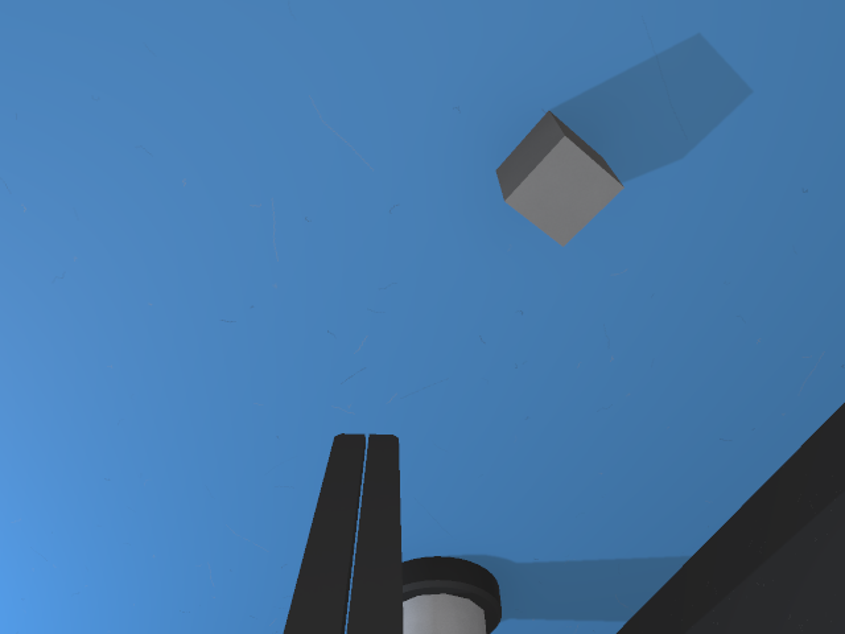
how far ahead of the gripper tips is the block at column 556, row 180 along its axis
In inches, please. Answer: 4.4 inches.
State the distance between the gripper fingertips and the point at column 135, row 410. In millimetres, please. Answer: The fingertips are 241 millimetres from the point at column 135, row 410.
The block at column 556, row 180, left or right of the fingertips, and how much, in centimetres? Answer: Approximately 5.9 centimetres to the right.
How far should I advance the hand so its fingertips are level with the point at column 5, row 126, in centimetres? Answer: The point at column 5, row 126: 14.2 centimetres.
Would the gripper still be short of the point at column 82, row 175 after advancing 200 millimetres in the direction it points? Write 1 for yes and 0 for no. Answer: 0
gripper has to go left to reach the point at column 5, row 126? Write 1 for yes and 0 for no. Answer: 1
